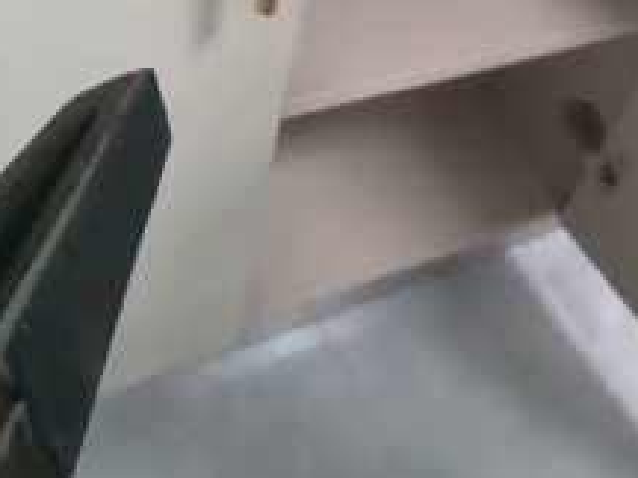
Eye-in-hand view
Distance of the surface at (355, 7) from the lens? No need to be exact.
0.73 m
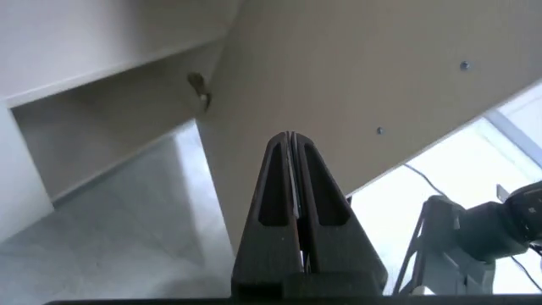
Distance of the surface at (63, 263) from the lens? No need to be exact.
0.57 m
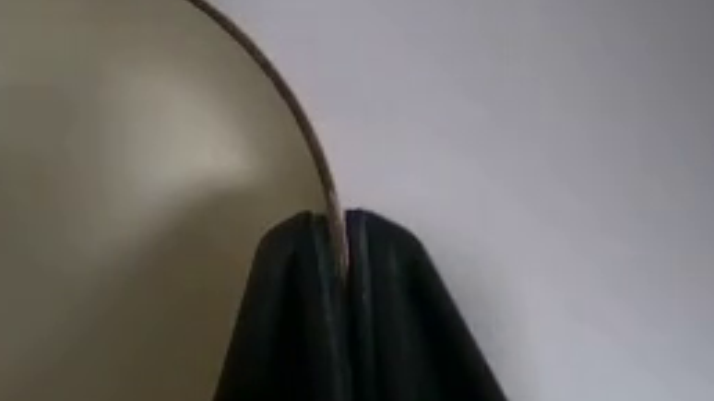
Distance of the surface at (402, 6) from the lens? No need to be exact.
0.18 m
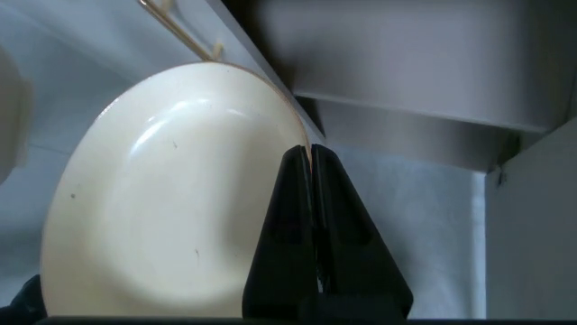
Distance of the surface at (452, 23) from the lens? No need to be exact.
0.48 m
